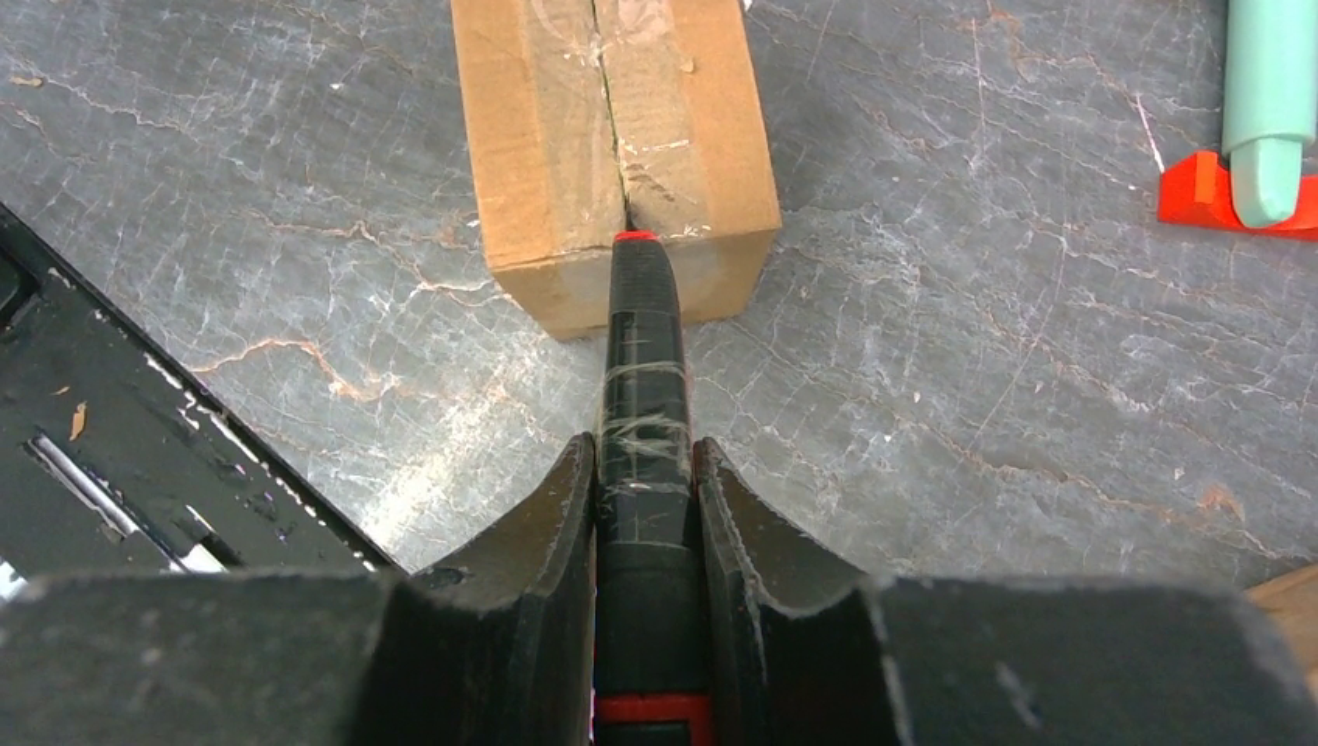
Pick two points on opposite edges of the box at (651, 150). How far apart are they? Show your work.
Actual span ≈ 9.4 cm
Edges: (473, 175), (764, 135)
Span in the image = √((764 − 473)² + (175 − 135)²) = 294 px
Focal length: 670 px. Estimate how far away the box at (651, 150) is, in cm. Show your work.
Distance from the camera = focal length × actual span / span in the image = 670 × 9.4 / 294 = 21.4 cm
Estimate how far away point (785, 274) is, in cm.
32.9
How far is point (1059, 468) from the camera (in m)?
0.311
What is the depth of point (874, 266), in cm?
32.8
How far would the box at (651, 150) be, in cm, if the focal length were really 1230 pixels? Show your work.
Distance from the camera = focal length × actual span / span in the image = 1230 × 9.4 / 294 = 39.3 cm
